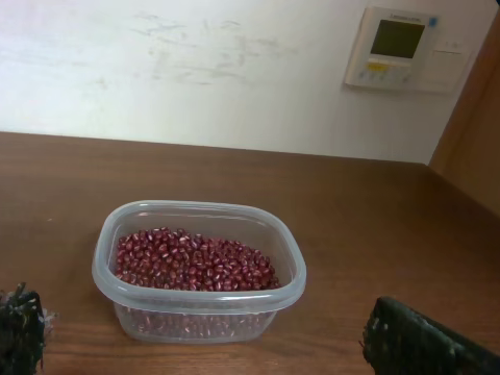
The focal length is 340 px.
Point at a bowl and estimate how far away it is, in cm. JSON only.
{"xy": [183, 317], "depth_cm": 24.2}
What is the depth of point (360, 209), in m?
0.499
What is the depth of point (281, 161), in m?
0.609
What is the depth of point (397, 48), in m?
0.568
